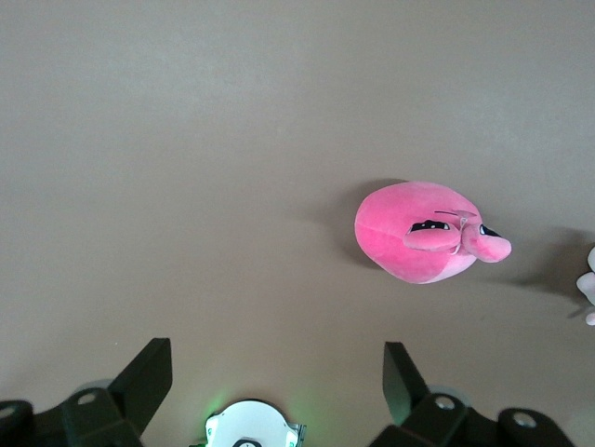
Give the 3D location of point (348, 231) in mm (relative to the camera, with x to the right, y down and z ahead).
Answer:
(78, 6, 593)

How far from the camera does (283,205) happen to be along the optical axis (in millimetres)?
587

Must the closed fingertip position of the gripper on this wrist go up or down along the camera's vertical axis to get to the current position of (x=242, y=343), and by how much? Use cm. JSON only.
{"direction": "down", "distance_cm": 14.8}

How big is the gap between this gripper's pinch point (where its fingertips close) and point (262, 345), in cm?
51.7

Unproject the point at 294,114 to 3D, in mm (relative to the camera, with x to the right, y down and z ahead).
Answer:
(-9, -173, 551)

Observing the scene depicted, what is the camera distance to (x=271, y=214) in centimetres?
59.2

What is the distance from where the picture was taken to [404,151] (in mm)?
557

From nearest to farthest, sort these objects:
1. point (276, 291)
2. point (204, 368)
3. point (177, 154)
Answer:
point (177, 154)
point (276, 291)
point (204, 368)

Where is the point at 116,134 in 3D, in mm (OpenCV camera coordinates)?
(-293, -148, 571)

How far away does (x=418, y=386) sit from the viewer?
117 mm

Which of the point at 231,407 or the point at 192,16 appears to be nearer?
the point at 192,16

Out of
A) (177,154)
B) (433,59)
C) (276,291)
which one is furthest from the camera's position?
(276,291)

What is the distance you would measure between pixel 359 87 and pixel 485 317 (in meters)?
0.441

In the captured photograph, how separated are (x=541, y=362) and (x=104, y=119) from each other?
851mm

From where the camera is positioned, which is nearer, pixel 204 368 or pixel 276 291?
pixel 276 291

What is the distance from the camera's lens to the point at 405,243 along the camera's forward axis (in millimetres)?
437

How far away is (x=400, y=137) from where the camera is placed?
1.811 feet

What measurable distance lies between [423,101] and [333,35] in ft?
0.540

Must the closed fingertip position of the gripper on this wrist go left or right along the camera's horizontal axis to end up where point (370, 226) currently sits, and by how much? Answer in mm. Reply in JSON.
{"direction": "right", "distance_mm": 108}

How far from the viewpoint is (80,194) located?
1.964 ft

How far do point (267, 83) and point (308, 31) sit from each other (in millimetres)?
94

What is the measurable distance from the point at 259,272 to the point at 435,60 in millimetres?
427

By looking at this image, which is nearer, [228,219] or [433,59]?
[433,59]

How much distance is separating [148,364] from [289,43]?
1.675ft

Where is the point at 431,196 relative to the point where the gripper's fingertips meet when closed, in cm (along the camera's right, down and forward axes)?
(18.3, -10.2, 30.9)

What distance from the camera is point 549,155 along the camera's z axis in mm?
549

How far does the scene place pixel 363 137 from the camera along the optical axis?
55.5cm
